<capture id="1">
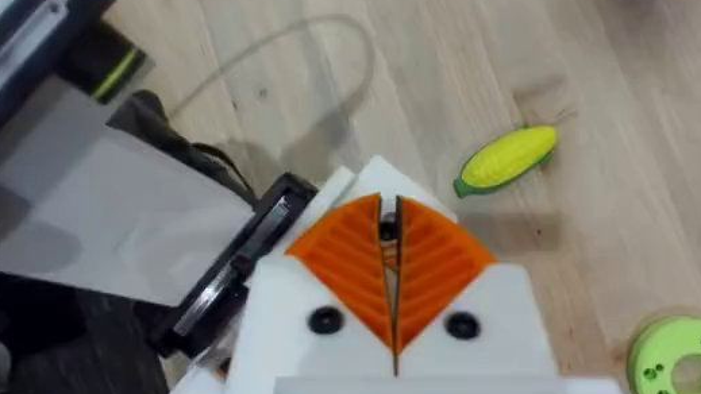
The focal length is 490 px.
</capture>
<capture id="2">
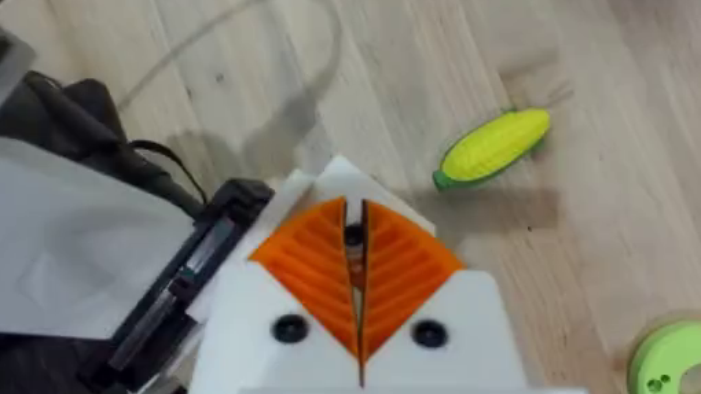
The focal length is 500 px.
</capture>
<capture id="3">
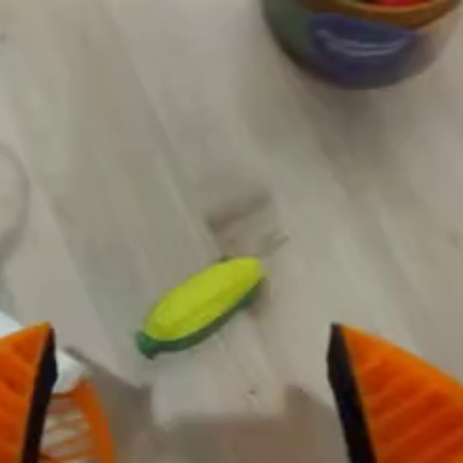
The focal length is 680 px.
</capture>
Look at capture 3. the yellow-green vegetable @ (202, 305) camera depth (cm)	42.1
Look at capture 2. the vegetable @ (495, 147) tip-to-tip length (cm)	9.5
